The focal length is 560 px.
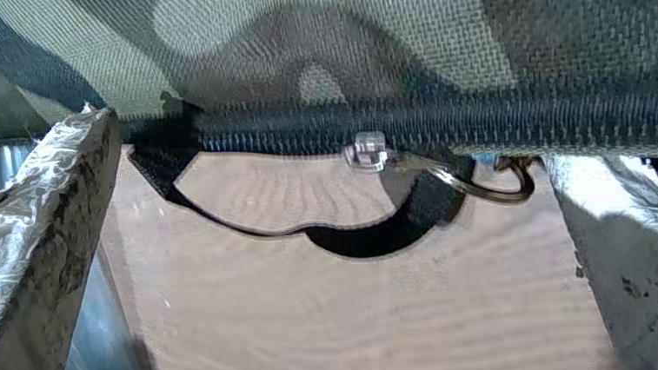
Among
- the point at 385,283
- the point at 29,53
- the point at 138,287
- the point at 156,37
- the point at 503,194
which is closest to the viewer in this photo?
the point at 156,37

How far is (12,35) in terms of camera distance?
0.473ft

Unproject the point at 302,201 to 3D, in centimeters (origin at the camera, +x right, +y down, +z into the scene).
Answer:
(-1.7, 1.0, 34.0)

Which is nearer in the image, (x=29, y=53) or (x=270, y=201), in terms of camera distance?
(x=29, y=53)

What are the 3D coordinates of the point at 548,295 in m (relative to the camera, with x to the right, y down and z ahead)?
(0.099, 0.050, 0.264)

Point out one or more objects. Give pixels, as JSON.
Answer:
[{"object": "zipper pull ring", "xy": [481, 181]}]

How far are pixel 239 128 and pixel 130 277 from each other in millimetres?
408

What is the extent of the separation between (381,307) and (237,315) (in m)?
0.13

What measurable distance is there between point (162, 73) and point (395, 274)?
216 mm

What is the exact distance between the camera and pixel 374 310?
0.33 meters

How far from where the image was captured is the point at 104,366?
19.80 inches

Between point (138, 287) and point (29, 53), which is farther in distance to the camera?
point (138, 287)

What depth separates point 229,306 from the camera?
1.345ft

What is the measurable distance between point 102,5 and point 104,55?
12 millimetres

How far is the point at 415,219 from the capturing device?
0.29 m

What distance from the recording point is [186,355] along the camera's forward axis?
463 mm

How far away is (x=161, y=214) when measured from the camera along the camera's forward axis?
0.43m

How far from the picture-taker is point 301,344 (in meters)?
0.38
